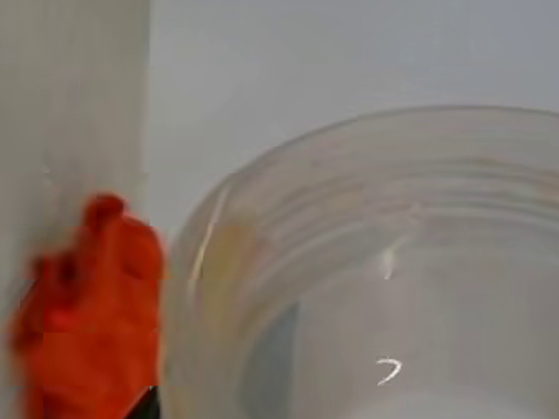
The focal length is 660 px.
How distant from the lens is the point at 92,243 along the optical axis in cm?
44.6

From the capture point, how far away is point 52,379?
16.16 inches

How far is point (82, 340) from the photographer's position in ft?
1.357

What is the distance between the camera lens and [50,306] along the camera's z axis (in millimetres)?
404
